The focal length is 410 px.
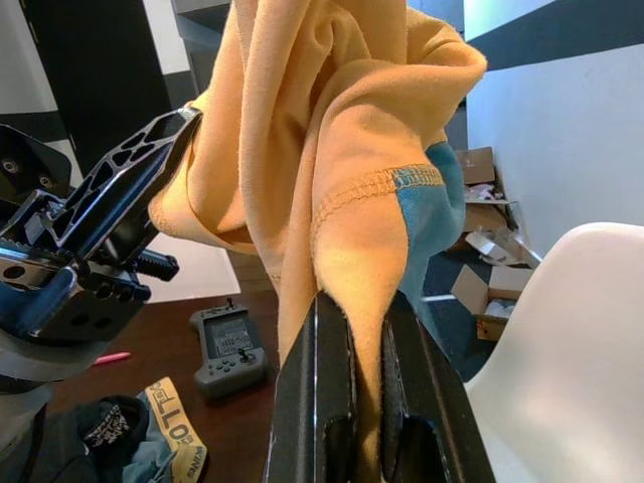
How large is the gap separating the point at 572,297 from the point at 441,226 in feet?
2.29

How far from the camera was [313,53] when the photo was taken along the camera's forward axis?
0.360 feet

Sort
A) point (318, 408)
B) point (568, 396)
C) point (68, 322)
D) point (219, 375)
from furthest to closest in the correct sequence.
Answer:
1. point (568, 396)
2. point (219, 375)
3. point (68, 322)
4. point (318, 408)

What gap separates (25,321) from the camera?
161 millimetres

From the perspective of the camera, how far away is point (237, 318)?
64.9cm

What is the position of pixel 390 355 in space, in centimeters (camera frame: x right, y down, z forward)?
(1.3, 2.1, 7.2)

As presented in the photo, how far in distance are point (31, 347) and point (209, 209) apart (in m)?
0.10

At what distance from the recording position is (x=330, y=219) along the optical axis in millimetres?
91

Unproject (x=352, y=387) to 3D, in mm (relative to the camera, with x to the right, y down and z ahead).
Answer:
(5, 25, 68)

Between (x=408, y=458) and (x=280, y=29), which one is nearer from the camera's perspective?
(x=408, y=458)

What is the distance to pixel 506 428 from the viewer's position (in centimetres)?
72.7

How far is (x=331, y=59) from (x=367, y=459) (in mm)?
107

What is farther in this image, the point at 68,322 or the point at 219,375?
the point at 219,375

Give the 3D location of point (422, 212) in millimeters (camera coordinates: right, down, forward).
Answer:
(24, -5, 95)

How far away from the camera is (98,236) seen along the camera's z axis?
160 millimetres

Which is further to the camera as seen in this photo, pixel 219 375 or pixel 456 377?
pixel 219 375

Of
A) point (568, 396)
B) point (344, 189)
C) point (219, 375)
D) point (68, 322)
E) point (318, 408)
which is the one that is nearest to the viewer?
point (318, 408)

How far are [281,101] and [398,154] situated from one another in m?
0.04

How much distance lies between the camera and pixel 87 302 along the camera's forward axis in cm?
16.1

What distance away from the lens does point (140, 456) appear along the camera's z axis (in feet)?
1.41

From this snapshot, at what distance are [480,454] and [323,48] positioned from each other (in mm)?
105

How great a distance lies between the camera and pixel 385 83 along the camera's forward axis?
0.346ft

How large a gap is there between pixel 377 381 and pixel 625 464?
748mm
